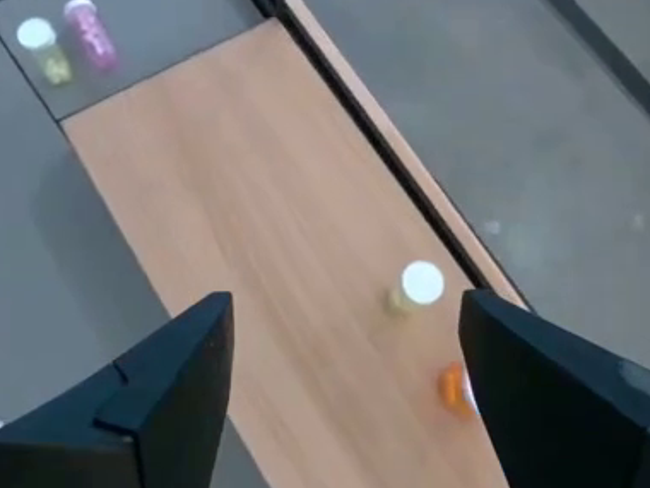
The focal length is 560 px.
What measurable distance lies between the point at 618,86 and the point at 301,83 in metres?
1.362

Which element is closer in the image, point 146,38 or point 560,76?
point 146,38

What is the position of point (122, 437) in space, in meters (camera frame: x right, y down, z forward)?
(-0.021, 0.020, 0.059)

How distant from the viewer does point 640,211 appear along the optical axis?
1.398 meters

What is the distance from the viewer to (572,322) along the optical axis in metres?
1.297

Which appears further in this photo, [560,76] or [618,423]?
[560,76]

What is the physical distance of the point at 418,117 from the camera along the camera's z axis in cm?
142.2

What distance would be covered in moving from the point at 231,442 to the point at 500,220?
108.8 centimetres

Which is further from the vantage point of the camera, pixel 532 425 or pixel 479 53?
pixel 479 53

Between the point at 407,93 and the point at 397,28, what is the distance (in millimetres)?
202

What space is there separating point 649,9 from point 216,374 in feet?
6.224

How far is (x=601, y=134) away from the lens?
1.455m

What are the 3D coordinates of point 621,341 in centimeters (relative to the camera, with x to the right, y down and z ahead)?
(67.5, 22.2, 129.6)

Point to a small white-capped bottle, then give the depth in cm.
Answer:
(419,285), 34.5 cm

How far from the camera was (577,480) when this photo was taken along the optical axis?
7.3 centimetres

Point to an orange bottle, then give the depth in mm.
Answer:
(452,384), 382 mm

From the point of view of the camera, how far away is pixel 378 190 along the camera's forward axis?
42.6 cm

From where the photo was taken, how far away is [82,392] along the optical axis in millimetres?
68

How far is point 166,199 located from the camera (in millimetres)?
409
